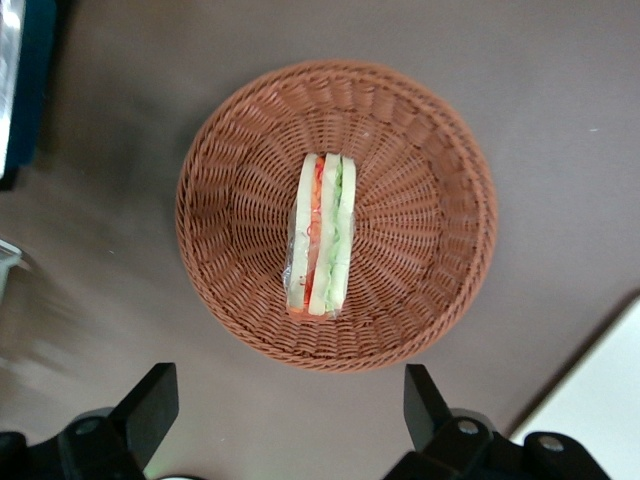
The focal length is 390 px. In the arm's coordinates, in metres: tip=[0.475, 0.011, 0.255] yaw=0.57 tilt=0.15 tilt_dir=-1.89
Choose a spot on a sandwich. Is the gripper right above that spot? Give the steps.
Sandwich: pixel (320, 234)
Going straight down, the gripper lands at: (329, 259)
Offset right in the image ~ -0.008 m
Offset up in the image ~ 0.018 m
Image right, in the arm's axes = (cos(yaw), sin(yaw)) = (cos(0.57), sin(0.57)) = (0.842, 0.540)
Image up, in the arm's axes = (-sin(yaw), cos(yaw)) = (-0.540, 0.842)
Move = offset right * image right + offset up * image up = -0.008 * (0.842, 0.540) + 0.018 * (-0.540, 0.842) = (-0.016, 0.011) m
Goal = tip + move = (0.475, 0.011) + (-0.016, 0.011) = (0.459, 0.022) m
Distance to move = sqrt((-0.016)**2 + 0.011**2) = 0.019 m
Lined up (within 0.02 m)? 0.019 < 0.02, so yes
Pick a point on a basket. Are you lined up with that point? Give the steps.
Basket: pixel (420, 150)
Going straight down, the gripper lands at: (329, 259)
Offset right in the image ~ 0.080 m
Offset up in the image ~ 0.084 m
Image right, in the arm's axes = (cos(yaw), sin(yaw)) = (cos(0.57), sin(0.57)) = (0.842, 0.540)
Image up, in the arm's axes = (-sin(yaw), cos(yaw)) = (-0.540, 0.842)
Move = offset right * image right + offset up * image up = 0.080 * (0.842, 0.540) + 0.084 * (-0.540, 0.842) = (0.022, 0.114) m
Goal = tip + move = (0.475, 0.011) + (0.022, 0.114) = (0.497, 0.125) m
Distance to move = sqrt(0.022**2 + 0.114**2) = 0.116 m
Lined up (within 0.02 m)? 0.116 >= 0.02, so no
